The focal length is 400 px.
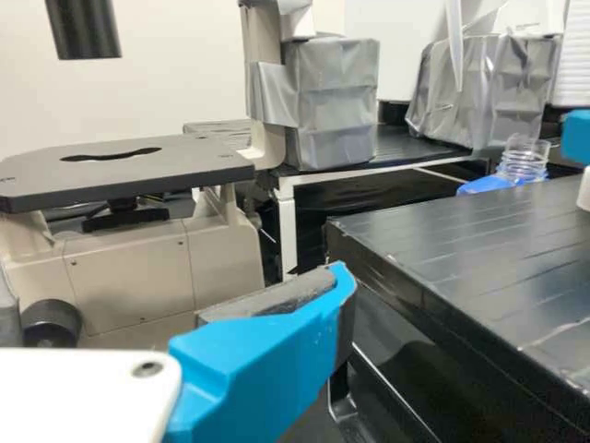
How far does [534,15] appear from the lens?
15.89 inches

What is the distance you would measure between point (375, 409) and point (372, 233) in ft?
0.394

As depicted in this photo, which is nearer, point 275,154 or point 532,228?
point 532,228

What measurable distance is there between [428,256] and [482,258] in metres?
0.025

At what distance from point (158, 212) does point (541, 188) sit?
12.23 inches

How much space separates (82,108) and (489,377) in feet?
3.069

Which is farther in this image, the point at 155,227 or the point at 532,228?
the point at 155,227

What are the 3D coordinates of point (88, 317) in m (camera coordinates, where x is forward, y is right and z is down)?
(0.327, -0.165, 0.078)

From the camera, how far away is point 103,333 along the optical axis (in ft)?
1.097

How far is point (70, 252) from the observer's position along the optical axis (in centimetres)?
31.4

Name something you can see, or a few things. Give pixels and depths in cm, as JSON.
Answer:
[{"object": "bottle", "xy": [523, 159], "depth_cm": 33.9}]

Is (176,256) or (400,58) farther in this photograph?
(400,58)

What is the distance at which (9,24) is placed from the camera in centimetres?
78.7

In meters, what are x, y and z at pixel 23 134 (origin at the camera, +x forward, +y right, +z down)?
(0.846, -0.564, -0.182)

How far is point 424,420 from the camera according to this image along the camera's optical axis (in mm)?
213

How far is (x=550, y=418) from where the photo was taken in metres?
0.128

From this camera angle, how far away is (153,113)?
0.911m

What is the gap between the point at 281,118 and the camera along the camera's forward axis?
350 mm
